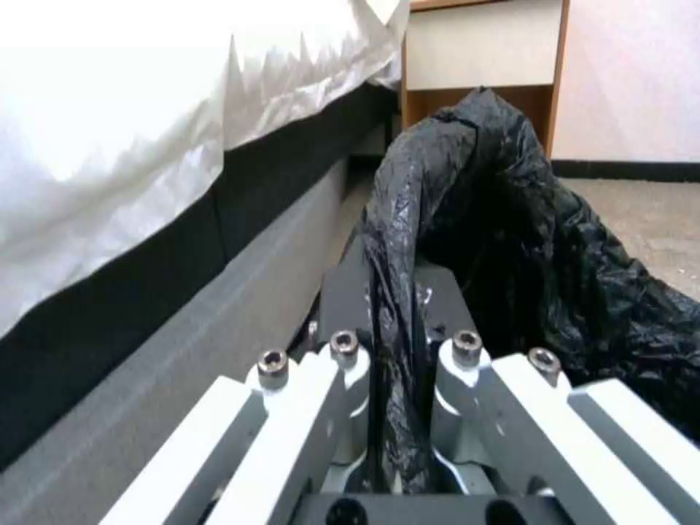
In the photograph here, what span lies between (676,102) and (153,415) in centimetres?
143.0

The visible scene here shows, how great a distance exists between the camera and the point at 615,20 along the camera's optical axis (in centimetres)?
103.4

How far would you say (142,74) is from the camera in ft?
0.976

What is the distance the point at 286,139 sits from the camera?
630mm

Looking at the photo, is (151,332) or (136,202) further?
(151,332)

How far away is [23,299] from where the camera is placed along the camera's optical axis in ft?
0.875

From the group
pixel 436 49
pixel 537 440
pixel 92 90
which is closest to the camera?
pixel 537 440

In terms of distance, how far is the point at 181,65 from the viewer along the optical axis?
0.329 m

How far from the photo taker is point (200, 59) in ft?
1.135

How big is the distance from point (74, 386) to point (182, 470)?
0.355 m

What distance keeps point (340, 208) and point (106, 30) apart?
34.67 inches

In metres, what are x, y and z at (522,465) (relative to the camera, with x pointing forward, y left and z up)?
(0.072, -0.035, -0.031)

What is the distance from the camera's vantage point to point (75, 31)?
25.3 centimetres

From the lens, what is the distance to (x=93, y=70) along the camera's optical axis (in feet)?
0.871

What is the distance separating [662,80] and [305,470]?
4.624ft

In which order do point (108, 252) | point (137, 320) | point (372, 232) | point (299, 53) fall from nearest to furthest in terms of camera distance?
point (372, 232)
point (108, 252)
point (137, 320)
point (299, 53)

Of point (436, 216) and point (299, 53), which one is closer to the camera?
point (436, 216)

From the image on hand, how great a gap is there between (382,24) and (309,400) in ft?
2.652

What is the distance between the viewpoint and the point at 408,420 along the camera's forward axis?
9.9 cm

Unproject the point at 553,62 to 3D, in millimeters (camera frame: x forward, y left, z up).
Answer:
(861, -496, 365)

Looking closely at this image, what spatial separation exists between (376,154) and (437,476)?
139.6 centimetres

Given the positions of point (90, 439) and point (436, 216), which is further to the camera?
point (90, 439)

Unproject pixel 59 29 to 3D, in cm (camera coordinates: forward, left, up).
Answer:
(24.4, 20.1, 12.1)
